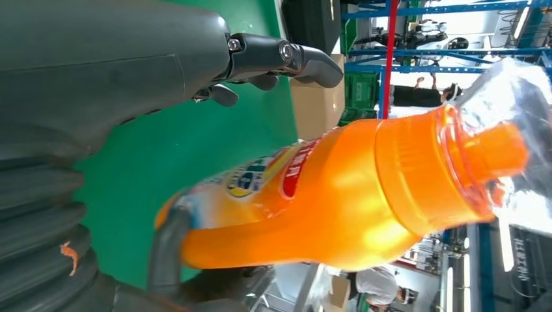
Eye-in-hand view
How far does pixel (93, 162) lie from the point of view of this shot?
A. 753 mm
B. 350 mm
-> B
